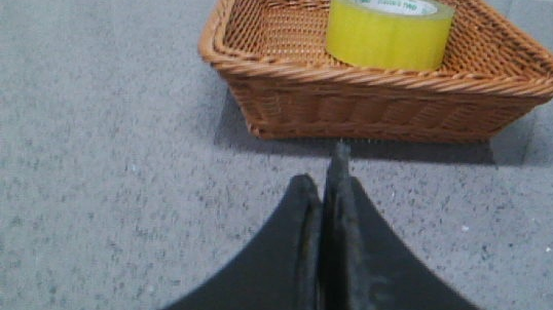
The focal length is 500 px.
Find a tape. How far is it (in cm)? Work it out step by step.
Location: (382, 28)
Endpoints: (328, 21), (448, 37)
Span in pixels = √((448 - 328)² + (37 - 21)²) = 121 px
True span ≈ 10.5 cm
Depth = focal length × true span / span in pixels = 500 × 10.5 / 121 = 43.4 cm
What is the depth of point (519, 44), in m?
0.384
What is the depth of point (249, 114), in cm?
32.7
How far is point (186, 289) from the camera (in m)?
0.222
